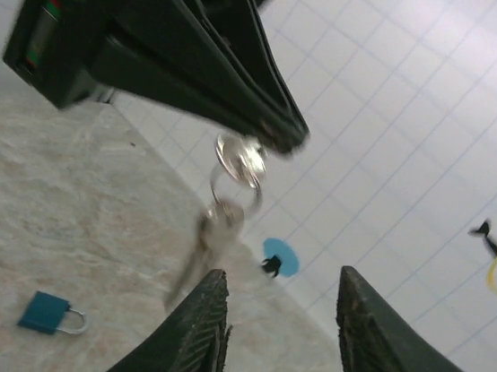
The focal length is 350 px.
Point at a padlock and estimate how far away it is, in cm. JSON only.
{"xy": [44, 312], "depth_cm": 34.7}
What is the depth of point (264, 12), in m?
0.72
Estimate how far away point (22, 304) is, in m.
0.35
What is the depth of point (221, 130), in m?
0.76
